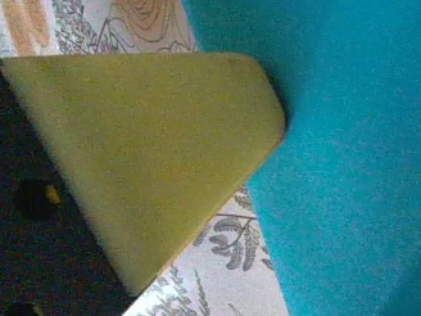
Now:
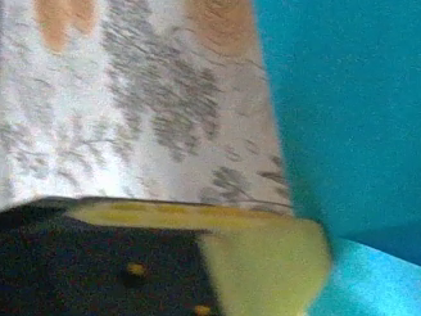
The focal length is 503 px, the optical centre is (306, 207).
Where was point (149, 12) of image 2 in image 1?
[83, 7]
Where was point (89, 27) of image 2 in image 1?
[47, 39]
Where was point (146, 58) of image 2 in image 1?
hidden
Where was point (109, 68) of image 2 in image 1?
hidden
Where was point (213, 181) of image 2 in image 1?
hidden
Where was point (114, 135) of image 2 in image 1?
hidden
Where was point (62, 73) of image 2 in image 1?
hidden
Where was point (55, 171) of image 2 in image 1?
hidden
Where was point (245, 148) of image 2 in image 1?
hidden
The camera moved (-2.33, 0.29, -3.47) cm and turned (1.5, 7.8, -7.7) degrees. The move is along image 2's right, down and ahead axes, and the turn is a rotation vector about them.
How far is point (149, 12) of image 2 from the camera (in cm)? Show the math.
Same point in image 1: (83, 7)
Lens distortion: small
Without the rotation = (83, 7) rotated by (-1.5, -7.8, 7.7) degrees = (29, -26)
Parallax in x = 29 − 149 = -120 px
Pixels from centre = 29 − 306 = -277 px
Depth = (focal length × move right − pixels from centre × move ahead) / parallax = (503 × (-2.33) − (-277) × (-3.47)) / (-120) = (-1171.99 − 961.19) / (-120) = -2133.18 / (-120) = 17.8 cm
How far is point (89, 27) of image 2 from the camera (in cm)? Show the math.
Same point in image 1: (47, 39)
Lens distortion: small
Without the rotation = (47, 39) rotated by (-1.5, -7.8, 7.7) degrees = (-17, 0)
Parallax in x = -17 − 89 = -106 px
Pixels from centre = -17 − 306 = -323 px
Depth = (focal length × move right − pixels from centre × move ahead) / parallax = (503 × (-2.33) − (-323) × (-3.47)) / (-106) = (-1171.99 − 1120.81) / (-106) = -2292.8 / (-106) = 21.6 cm
